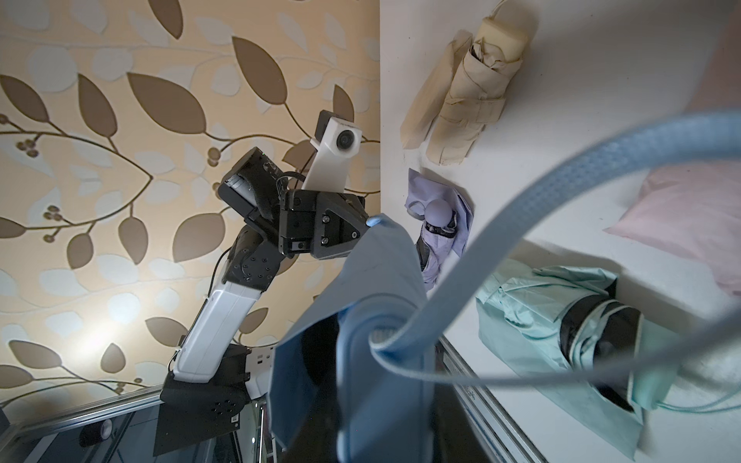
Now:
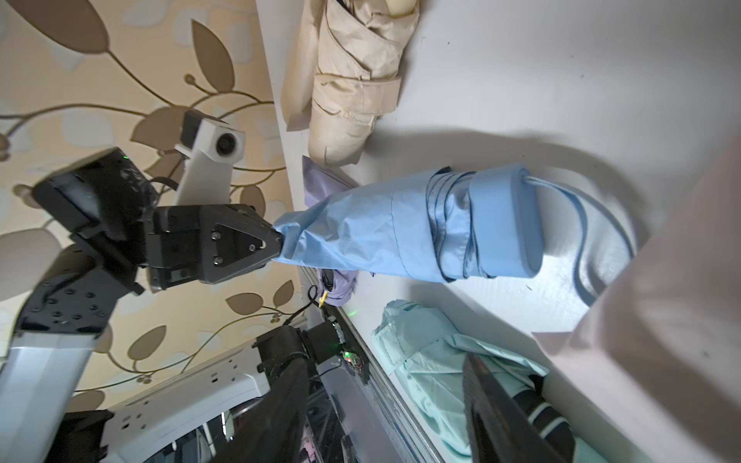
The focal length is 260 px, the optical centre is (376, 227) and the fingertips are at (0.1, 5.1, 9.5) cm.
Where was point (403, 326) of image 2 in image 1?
[497, 267]
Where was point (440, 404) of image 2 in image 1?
[532, 303]
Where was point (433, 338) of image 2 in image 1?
[523, 271]
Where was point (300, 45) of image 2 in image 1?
[433, 84]
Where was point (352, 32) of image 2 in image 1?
[481, 72]
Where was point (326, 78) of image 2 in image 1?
[455, 100]
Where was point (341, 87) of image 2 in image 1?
[465, 104]
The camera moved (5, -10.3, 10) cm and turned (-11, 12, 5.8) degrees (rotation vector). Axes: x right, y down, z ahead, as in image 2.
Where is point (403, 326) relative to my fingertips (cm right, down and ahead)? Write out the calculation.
Same point in image 1: (497, 267)
Lens distortion: small
With the camera's turn undone = (497, 267) rotated by (11, -12, -5.8) degrees = (436, 207)
Disparity in y = 207 - 326 = -119 px
Pixels from centre = 207 - 227 = -20 px
Depth = (focal length * move down - pixels from centre * move ahead) / disparity = (260 * (-10.3) - (-20) * 10) / (-119) = (-2678 - (-200)) / (-119) = -2478 / (-119) = 20.8 cm
Right of the camera: about 2.2 cm
Down from the camera: about 7.4 cm
From the fingertips = (right, down, depth) - fingertips = (2.2, 7.4, 20.8) - (0.1, 5.1, 9.5) = (2.1, 2.3, 11.3) cm
If I closed now, would that point be between the fingertips? no
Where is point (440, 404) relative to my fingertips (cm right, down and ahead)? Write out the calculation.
Same point in image 1: (532, 303)
Lens distortion: small
With the camera's turn undone = (532, 303) rotated by (11, -12, -5.8) degrees = (466, 235)
Disparity in y = 235 - 404 = -169 px
Pixels from centre = 235 - 227 = 8 px
Depth = (focal length * move down - pixels from centre * move ahead) / disparity = (260 * (-10.3) - 8 * 10) / (-169) = (-2678 - 80) / (-169) = -2758 / (-169) = 16.3 cm
Right of the camera: about 4.0 cm
Down from the camera: about 10.4 cm
From the fingertips = (right, down, depth) - fingertips = (4.0, 10.4, 16.3) - (0.1, 5.1, 9.5) = (3.9, 5.3, 6.8) cm
If I closed now, would that point be between the fingertips? no
